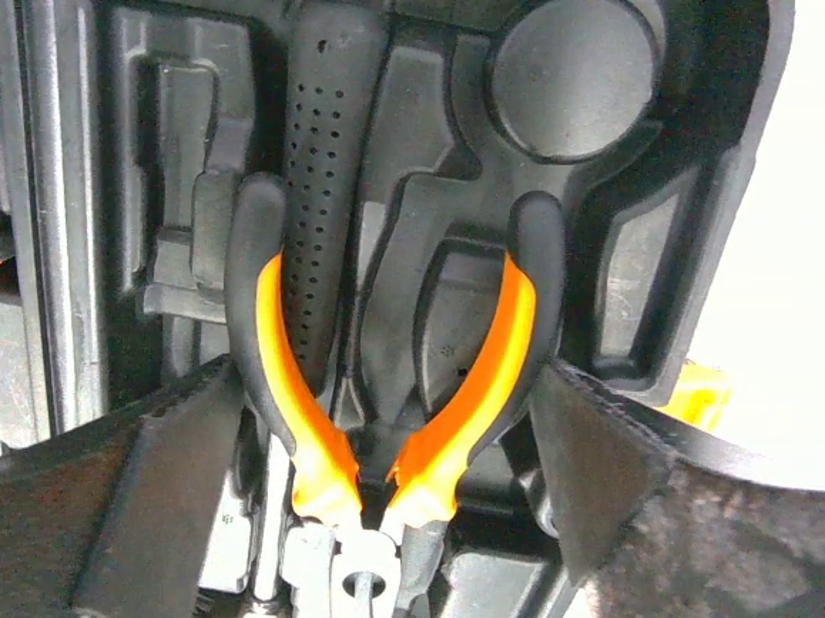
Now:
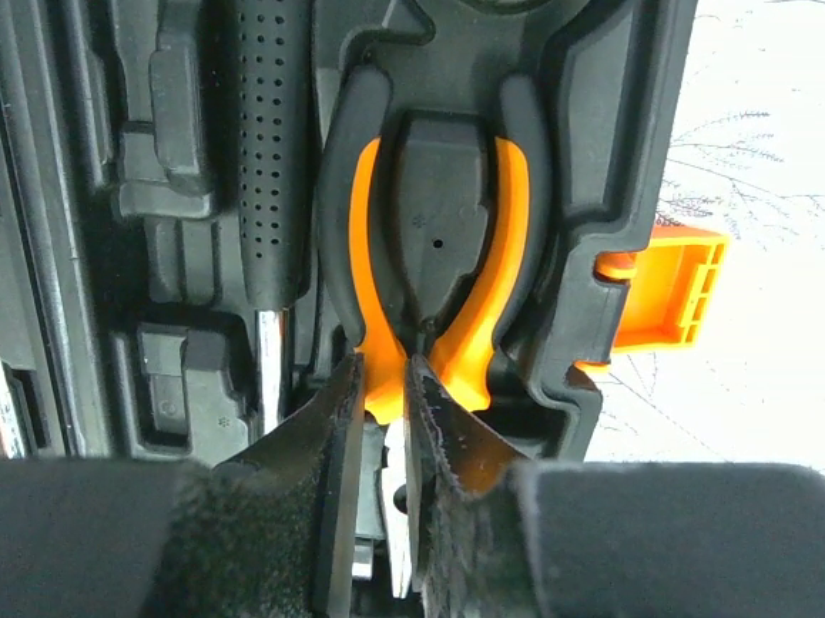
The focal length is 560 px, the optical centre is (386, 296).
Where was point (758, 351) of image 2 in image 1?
hidden
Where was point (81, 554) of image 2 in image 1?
on the gripper
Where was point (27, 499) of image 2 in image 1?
on the gripper
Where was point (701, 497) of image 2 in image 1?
on the gripper
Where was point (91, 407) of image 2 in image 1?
hidden
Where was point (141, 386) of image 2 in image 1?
hidden
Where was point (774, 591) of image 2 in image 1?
on the gripper
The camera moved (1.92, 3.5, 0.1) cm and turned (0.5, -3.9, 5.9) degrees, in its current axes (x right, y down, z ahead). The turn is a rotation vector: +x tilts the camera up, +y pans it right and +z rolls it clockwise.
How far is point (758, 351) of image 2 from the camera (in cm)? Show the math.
In image 1: hidden, so can't triangulate
Estimated depth: about 17.7 cm
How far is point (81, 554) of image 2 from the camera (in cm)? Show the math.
In image 1: it moves with the camera, so can't triangulate
Estimated depth: about 3.0 cm
